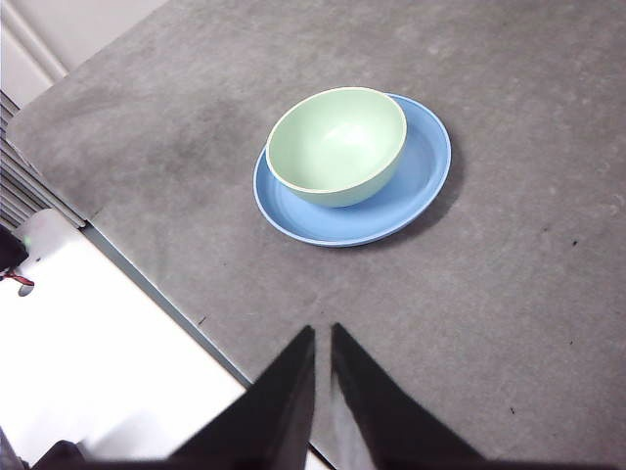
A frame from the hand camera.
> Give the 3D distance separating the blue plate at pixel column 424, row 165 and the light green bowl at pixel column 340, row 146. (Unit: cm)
8.9
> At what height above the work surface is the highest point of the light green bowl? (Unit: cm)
5.7
